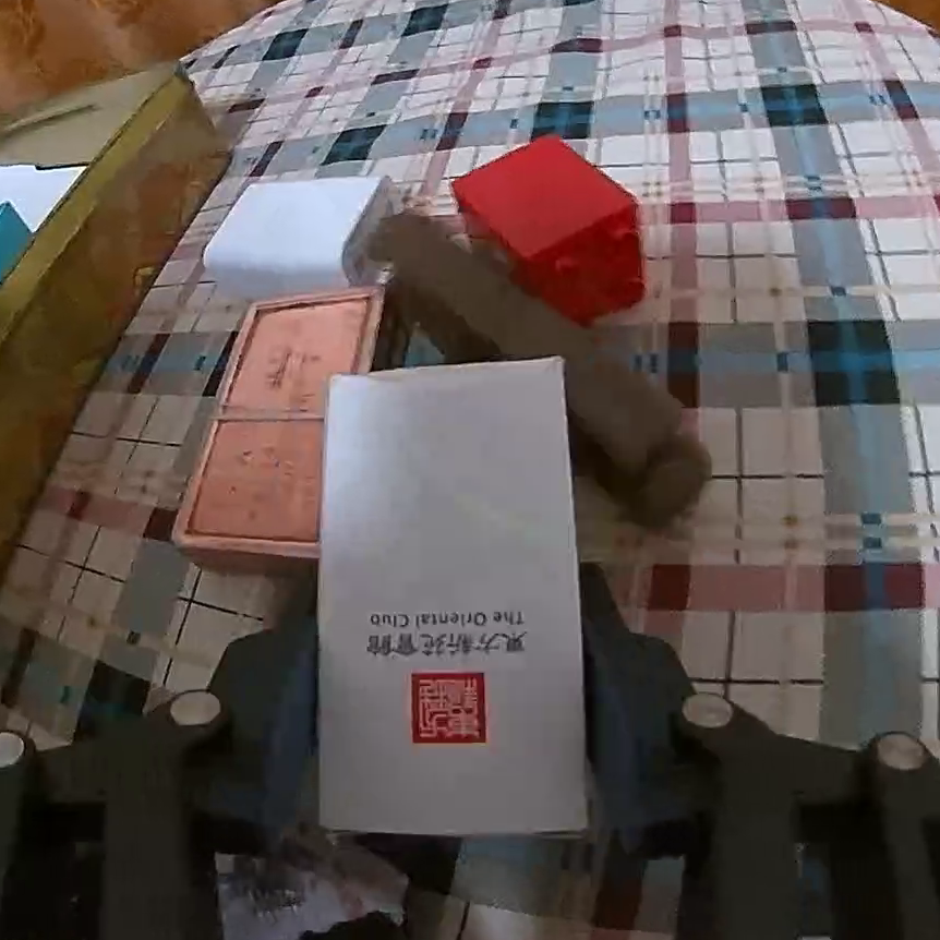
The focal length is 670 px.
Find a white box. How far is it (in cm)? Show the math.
Pixel: (446, 466)
Opposite edges: (319, 601), (578, 595)
Size in the image = √((578 − 319)² + (601 − 595)²) = 259 px
Real size ≈ 4.0 cm
Depth = focal length × real size / size in the image = 670 × 4.0 / 259 = 10.3 cm
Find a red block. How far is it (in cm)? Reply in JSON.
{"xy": [543, 205], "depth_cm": 14.8}
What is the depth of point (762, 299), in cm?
15.1
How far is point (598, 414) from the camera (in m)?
0.122
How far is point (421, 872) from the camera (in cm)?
10.3
